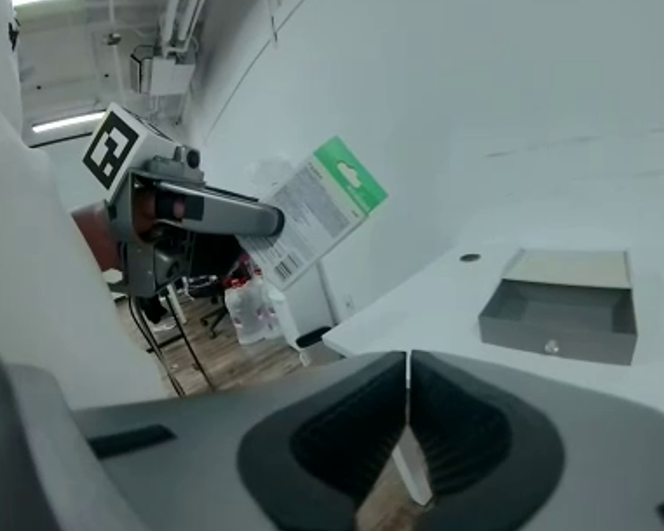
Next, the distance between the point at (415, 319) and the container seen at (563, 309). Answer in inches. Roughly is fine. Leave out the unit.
10

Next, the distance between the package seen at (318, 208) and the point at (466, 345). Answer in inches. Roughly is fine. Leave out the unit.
12

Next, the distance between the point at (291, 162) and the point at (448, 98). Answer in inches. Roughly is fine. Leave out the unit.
40

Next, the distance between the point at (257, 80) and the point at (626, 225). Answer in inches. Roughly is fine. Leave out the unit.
79

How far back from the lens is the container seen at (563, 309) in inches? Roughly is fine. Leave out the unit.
13

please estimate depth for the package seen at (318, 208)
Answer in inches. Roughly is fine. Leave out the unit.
8

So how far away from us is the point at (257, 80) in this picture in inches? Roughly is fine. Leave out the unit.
59

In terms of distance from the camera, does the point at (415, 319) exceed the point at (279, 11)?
no

